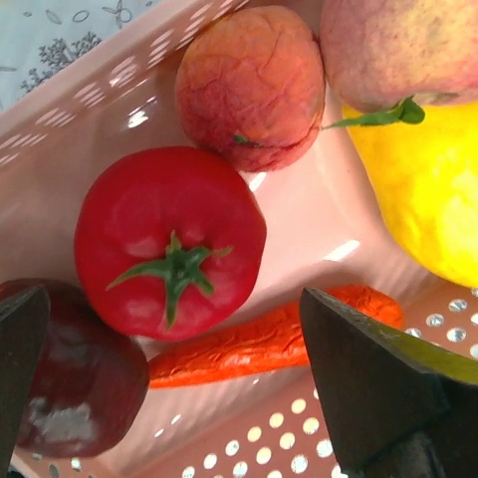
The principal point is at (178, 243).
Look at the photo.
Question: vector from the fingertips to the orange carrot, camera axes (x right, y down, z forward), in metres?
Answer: (0.041, 0.034, 0.073)

